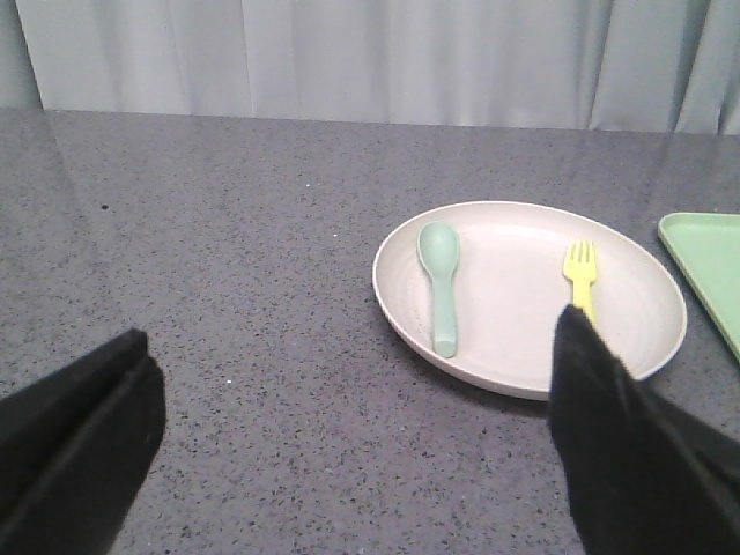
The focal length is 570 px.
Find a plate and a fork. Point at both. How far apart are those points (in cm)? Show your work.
Plate: at (512, 289), depth ≈ 45.7 cm
Fork: at (579, 266), depth ≈ 46.6 cm
Difference in the image plane ≈ 6.0 cm
Depth difference = 46.6 − 45.7 = 0.9 cm
Distance = √(difference in the image plane² + depth difference²) = √(6.0² + 0.9²) = 6.1 cm
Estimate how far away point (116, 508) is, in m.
0.08
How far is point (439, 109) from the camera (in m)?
0.74
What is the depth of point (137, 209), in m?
0.56
